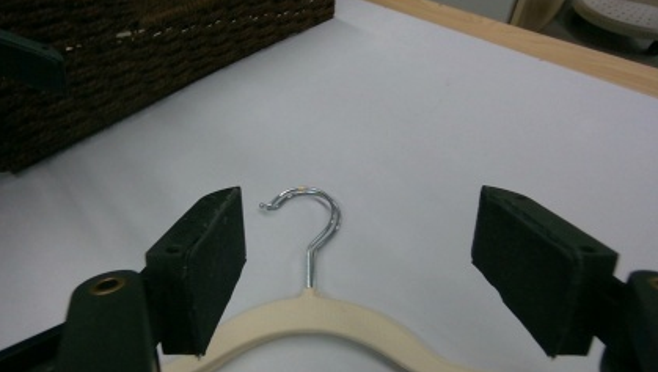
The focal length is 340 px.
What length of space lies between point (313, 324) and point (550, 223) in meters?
0.138

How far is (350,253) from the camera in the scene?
0.215 m

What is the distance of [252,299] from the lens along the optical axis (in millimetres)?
200

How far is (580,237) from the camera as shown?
7.3 centimetres

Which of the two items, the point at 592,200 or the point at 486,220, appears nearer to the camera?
the point at 486,220

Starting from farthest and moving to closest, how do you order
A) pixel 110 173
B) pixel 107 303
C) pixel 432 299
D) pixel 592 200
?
pixel 110 173 > pixel 592 200 > pixel 432 299 > pixel 107 303

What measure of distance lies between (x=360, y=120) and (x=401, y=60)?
10.5 centimetres

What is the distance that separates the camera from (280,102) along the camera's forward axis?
320 mm

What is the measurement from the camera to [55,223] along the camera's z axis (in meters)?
0.242

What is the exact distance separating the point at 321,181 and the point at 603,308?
0.199 m

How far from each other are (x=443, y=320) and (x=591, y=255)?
0.133 metres

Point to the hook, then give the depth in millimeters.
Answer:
(335,218), 232 millimeters

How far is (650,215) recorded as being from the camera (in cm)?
22.1

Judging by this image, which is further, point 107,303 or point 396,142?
point 396,142

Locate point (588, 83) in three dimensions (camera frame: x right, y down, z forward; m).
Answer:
(0.240, -0.094, 0.313)

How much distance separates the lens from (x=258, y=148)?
281 millimetres

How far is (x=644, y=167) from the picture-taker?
0.247 m

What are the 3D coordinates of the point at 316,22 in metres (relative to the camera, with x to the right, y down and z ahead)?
(-0.015, -0.197, 0.410)
